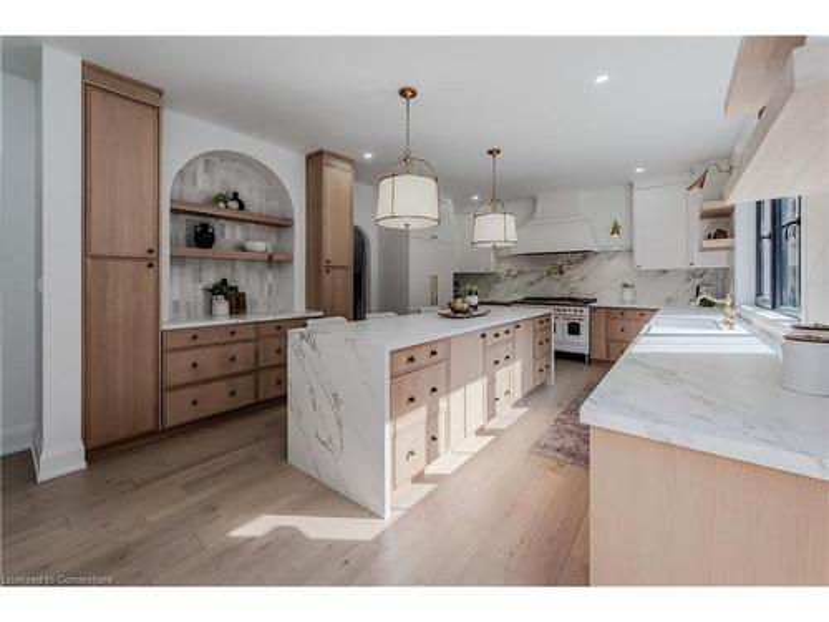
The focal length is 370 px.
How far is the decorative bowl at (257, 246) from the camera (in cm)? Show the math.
Edges: (242, 245), (269, 247)
True size ≈ 27.3 cm
Size in pixels = sqrt((269 - 242)^2 + (247 - 245)^2) = 27 px
Depth = focal length * true size / size in pixels = 370 * 27.3 / 27 = 374.1 cm
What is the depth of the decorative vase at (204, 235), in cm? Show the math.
Edges: (204, 222), (204, 249)
True size ≈ 24.7 cm
Size in pixels = 249 - 222 = 27 px
Depth = focal length * true size / size in pixels = 370 * 24.7 / 27 = 338.5 cm
